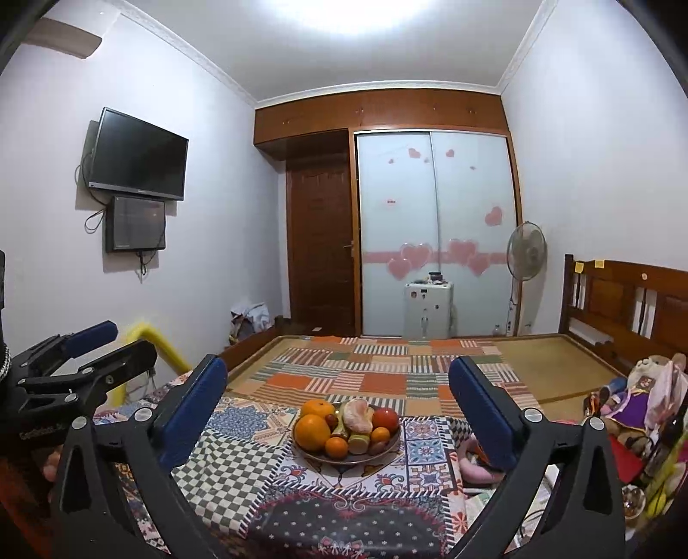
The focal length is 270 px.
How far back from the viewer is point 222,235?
2.026m

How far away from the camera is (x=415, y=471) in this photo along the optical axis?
33.1 cm

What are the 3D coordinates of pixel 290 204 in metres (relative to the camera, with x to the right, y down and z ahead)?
(-0.557, -0.978, 3.079)

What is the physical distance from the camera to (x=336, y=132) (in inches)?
88.53

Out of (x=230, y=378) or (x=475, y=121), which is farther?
(x=475, y=121)

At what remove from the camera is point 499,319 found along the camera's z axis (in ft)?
6.813

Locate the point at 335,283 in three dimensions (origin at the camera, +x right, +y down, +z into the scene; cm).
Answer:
(-1.2, -2.2, 304.5)

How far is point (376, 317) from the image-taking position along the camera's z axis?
2.384m

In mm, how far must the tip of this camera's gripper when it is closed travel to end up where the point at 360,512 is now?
296

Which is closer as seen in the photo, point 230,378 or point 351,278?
point 230,378

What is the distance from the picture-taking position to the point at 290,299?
3.227m

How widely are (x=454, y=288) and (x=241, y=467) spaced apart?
2.199 metres

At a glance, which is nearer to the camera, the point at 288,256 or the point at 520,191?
the point at 520,191

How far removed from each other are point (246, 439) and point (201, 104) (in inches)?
87.58

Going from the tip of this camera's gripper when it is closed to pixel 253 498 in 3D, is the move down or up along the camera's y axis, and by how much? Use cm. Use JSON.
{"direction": "down", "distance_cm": 26.7}

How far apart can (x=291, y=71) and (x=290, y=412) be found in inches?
101.40

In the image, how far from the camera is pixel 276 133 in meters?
2.342

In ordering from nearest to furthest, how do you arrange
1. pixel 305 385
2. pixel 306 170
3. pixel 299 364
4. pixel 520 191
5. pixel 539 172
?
pixel 305 385 → pixel 299 364 → pixel 539 172 → pixel 520 191 → pixel 306 170

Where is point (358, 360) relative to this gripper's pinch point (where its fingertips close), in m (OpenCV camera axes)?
(0.105, 0.328, 1.135)

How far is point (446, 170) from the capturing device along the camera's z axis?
206.4 centimetres

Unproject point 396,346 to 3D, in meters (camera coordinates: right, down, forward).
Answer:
(0.331, 0.336, 1.419)

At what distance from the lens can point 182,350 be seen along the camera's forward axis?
1540 mm

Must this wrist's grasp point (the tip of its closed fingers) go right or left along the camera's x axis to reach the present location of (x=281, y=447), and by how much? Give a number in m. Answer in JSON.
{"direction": "left", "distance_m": 0.102}

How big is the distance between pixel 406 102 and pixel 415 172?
0.734 meters

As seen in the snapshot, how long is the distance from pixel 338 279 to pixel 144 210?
220.1 centimetres

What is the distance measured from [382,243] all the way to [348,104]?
142.5cm

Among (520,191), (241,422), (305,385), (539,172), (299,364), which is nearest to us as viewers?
(241,422)
